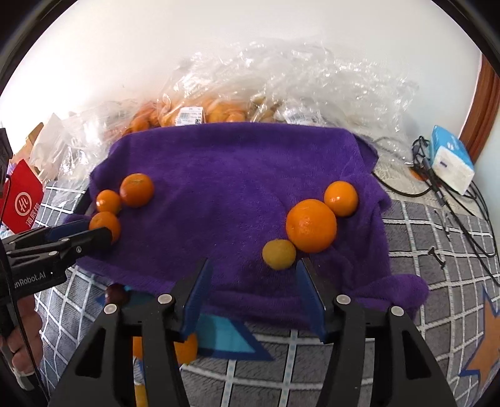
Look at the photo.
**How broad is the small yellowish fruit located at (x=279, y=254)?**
2.6 cm.

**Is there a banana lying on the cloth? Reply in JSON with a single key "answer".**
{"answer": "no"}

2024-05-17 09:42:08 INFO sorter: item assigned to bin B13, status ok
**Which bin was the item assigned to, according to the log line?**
Bin B13

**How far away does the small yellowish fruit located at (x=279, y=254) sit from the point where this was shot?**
13.9 cm.

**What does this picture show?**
Black gripper jaws reach toward a cloth with round fruits on and around it, with clear plastic bags behind.

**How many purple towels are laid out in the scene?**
There is one purple towel.

